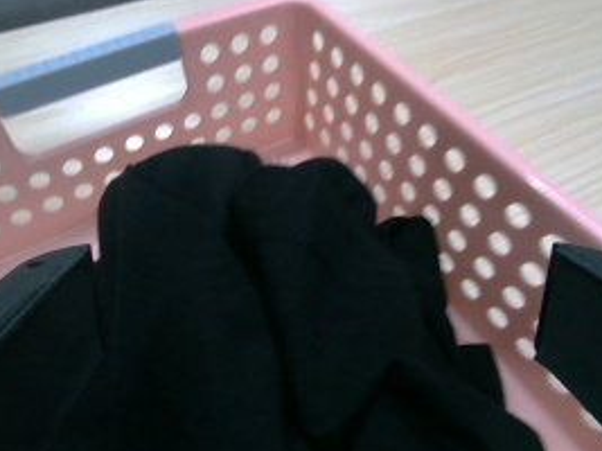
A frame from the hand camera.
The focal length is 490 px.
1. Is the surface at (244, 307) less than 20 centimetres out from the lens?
yes
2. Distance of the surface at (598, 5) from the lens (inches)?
15.1 inches
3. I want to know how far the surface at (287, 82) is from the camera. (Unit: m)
0.254 metres
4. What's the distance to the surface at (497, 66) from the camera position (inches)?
13.1 inches
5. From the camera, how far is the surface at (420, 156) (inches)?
7.8 inches
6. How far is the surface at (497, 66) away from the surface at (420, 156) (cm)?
17.7 centimetres
